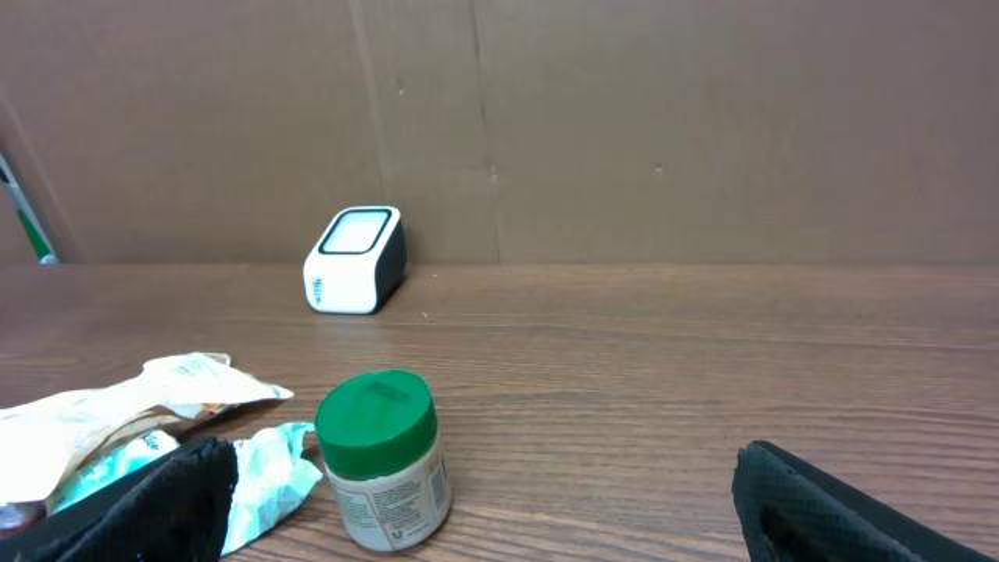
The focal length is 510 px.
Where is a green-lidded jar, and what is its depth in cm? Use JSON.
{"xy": [376, 416], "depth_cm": 27.6}
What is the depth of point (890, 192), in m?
0.519
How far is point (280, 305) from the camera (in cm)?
61.4
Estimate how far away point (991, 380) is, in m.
0.368
